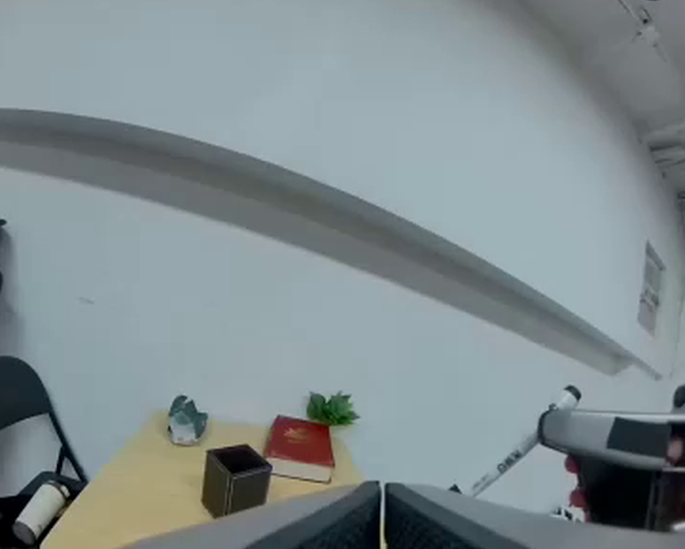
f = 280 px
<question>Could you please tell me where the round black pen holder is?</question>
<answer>The pen holder is actually square, and it's on the table.</answer>
<question>Where along the depth axis is the pen holder located at <235, 476>, counting from the camera (centimeters)?</question>
<answer>38.6cm</answer>
<question>What's the depth of the marker located at <511, 459> in this frame (centimeters)?</question>
<answer>13.5cm</answer>
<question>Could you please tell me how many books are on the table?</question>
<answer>There is one book on the table.</answer>
<question>Now determine: the surface at <475, 320> or the surface at <265, 315>, which is farther from the camera?</question>
<answer>the surface at <475, 320></answer>
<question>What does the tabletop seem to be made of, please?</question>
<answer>It seems to be made of light-coloured wood.</answer>
